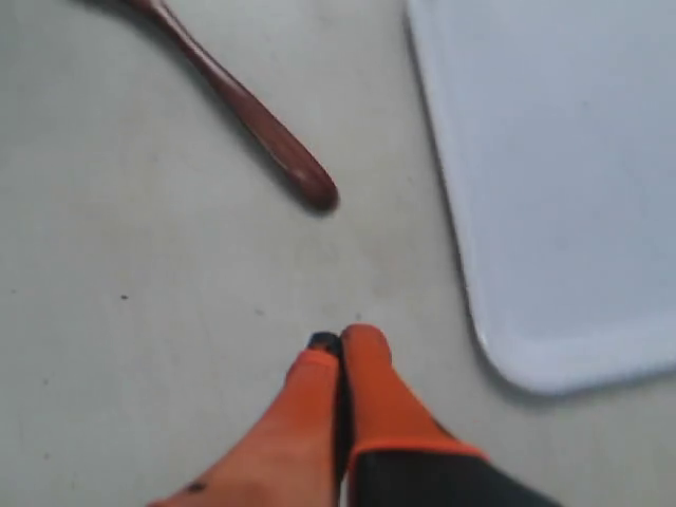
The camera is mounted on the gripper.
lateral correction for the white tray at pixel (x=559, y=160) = right by 0.10 meters
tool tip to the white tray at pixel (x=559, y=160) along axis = 0.13 meters
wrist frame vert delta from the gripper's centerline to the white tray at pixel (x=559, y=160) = up by 0.02 meters
